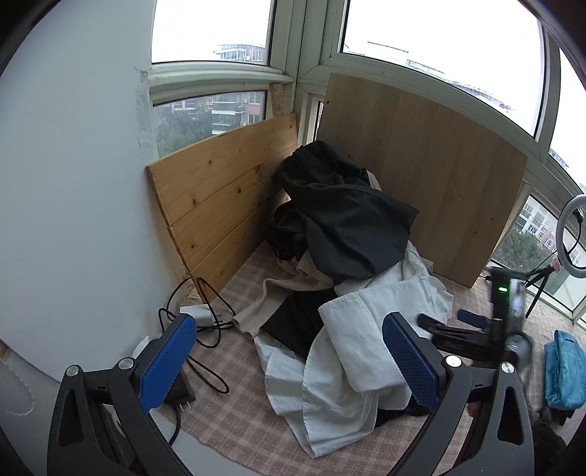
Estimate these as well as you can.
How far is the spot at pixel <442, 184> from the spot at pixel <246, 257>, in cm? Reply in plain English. Straight line: 48.3 centimetres.
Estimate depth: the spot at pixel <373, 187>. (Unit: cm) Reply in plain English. Roughly 43.2 centimetres from the viewpoint.
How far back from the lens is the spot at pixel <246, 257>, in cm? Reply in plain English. The camera is 48.7 centimetres from the spot at pixel <246, 257>.
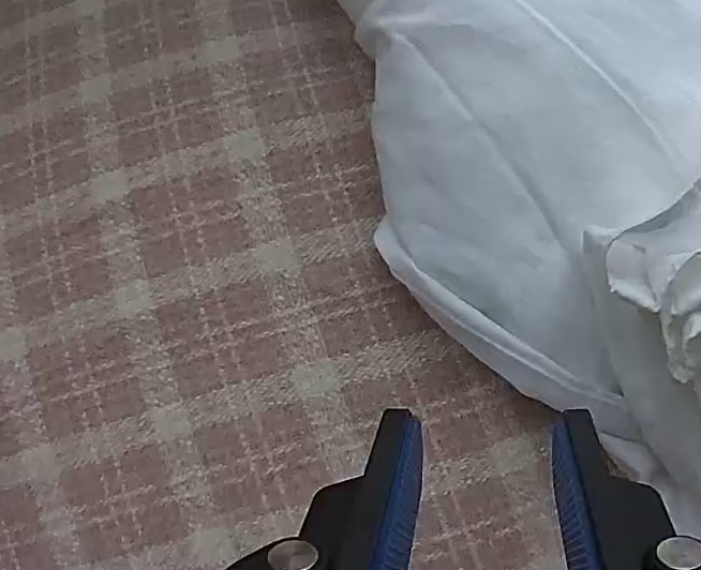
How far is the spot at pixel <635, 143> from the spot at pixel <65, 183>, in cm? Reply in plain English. Straight line: 18.4 centimetres.
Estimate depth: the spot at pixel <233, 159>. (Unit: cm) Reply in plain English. Roughly 21.2 centimetres from the viewpoint.
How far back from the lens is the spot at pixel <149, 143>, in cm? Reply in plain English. The camera is 21.4 centimetres from the spot at pixel <149, 143>.
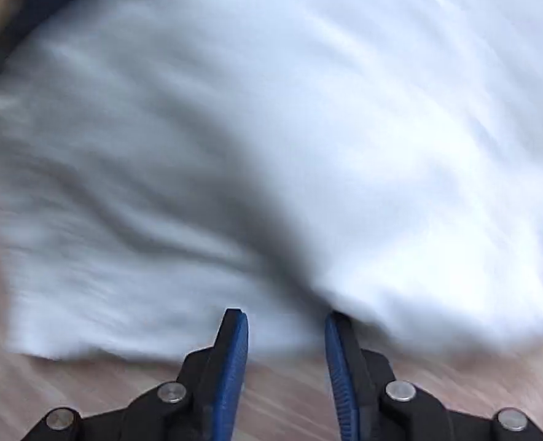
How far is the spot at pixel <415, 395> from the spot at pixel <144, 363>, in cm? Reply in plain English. Straight line: 11.3 centimetres.
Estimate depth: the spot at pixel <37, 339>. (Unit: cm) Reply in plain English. Roughly 15.0 centimetres from the viewpoint.
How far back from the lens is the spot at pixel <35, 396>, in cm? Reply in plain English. The camera is 15.1 centimetres from the spot at pixel <35, 396>.
